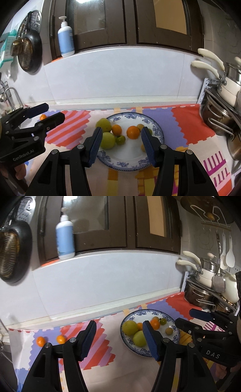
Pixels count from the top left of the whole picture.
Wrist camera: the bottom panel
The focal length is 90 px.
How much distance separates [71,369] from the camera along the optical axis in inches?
1.69

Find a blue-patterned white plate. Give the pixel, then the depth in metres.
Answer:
(176, 331), 0.269 metres

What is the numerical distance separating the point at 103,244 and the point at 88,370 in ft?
1.370

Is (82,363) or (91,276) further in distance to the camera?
(91,276)

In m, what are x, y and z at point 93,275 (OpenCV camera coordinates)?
(-0.083, -0.076, 0.287)

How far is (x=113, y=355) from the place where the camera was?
229 millimetres

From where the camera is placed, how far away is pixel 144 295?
41.2 cm

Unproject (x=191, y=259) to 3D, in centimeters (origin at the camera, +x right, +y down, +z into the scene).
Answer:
(44.9, -24.7, 41.0)

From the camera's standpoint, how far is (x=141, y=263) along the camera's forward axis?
33.0 centimetres

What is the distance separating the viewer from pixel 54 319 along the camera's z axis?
0.961ft

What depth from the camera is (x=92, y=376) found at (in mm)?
170

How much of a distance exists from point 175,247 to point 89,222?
0.485 metres

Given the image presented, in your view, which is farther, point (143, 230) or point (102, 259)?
point (143, 230)

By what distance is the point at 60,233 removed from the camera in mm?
184

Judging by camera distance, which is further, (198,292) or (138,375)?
(198,292)

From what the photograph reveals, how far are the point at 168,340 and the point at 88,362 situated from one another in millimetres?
236

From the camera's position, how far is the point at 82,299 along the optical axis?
0.314 meters

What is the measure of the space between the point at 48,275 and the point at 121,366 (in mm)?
344
